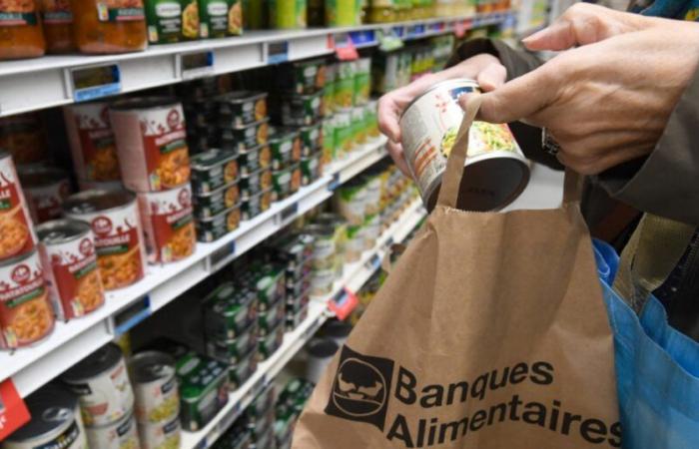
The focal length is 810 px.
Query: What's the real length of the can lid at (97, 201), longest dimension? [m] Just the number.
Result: 0.093
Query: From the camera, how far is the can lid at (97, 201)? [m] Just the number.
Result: 1.037
